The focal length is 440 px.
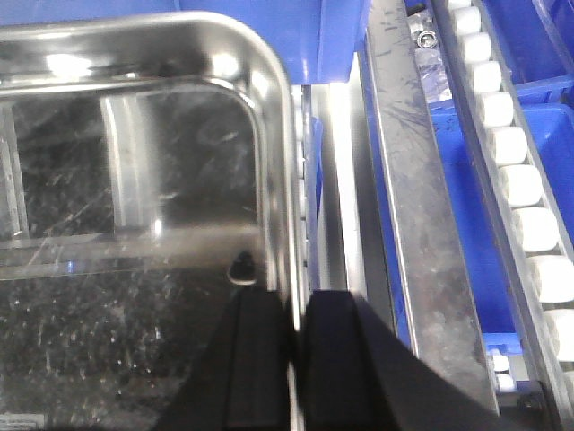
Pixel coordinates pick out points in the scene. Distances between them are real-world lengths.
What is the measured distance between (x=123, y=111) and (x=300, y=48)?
19.5 cm

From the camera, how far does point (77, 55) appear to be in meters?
0.174

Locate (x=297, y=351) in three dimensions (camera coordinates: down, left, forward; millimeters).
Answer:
(36, -3, 106)

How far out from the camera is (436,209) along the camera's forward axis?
27.7 cm

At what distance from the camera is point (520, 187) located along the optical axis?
12.39 inches

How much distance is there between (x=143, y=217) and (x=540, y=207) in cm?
26.5

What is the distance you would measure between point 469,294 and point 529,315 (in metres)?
0.058

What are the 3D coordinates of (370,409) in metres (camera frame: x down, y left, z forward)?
(0.036, -0.014, 0.077)

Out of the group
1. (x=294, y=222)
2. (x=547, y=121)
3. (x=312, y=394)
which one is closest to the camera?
(x=312, y=394)

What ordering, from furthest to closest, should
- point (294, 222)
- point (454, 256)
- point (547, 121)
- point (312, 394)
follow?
1. point (547, 121)
2. point (454, 256)
3. point (294, 222)
4. point (312, 394)

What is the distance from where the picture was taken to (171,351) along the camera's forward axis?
166 mm

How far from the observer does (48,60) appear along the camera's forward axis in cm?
17.6

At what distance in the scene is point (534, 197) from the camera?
311mm

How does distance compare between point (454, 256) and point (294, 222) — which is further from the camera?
point (454, 256)

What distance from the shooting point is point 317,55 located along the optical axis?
1.149ft

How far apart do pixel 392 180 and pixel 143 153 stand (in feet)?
0.548

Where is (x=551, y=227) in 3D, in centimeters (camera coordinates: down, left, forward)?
(1.8, -17.6, 29.9)

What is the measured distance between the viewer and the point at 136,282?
17.4cm

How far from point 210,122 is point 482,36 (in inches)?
12.10

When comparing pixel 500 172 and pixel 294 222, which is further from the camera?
pixel 500 172

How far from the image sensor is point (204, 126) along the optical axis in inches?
7.06

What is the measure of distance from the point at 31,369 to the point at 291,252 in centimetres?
11.2

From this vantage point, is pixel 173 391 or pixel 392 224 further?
pixel 392 224
